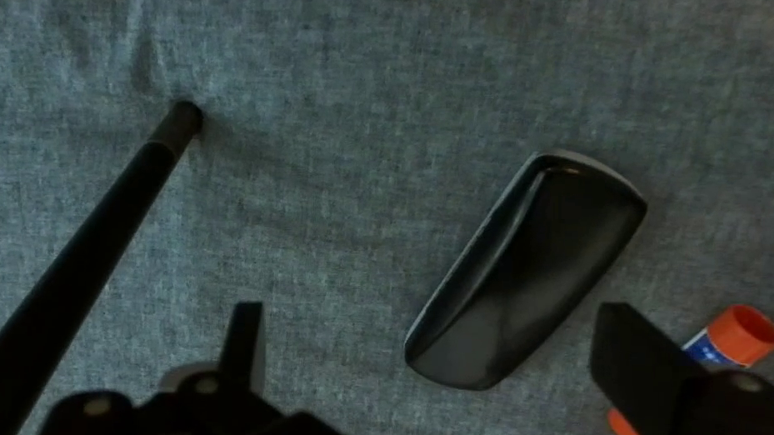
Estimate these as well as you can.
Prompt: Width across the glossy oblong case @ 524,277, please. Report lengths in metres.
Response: I'd put it at 0.065 metres.

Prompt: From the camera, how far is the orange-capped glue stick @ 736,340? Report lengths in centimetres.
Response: Close to 30.3 centimetres.

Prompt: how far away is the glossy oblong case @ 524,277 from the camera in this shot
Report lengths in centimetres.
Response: Maybe 30.9 centimetres.

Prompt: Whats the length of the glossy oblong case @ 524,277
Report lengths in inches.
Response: 6.0 inches, roughly.

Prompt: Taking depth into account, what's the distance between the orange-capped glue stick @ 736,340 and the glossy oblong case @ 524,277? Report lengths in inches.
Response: Approximately 4.3 inches.

